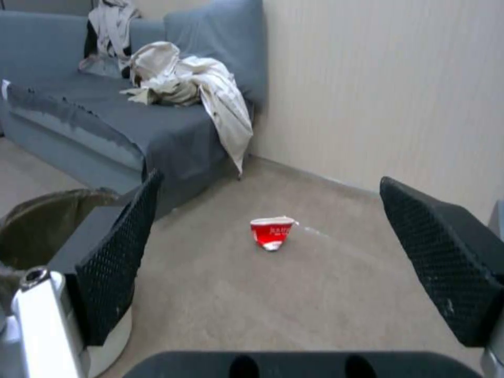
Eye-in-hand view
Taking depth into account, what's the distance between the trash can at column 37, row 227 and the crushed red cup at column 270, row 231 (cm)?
About 66.1 centimeters
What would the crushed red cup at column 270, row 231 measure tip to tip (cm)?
About 13.1 centimeters
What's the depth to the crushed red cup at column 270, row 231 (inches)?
About 36.7 inches
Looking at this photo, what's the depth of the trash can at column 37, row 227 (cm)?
About 59.2 centimeters
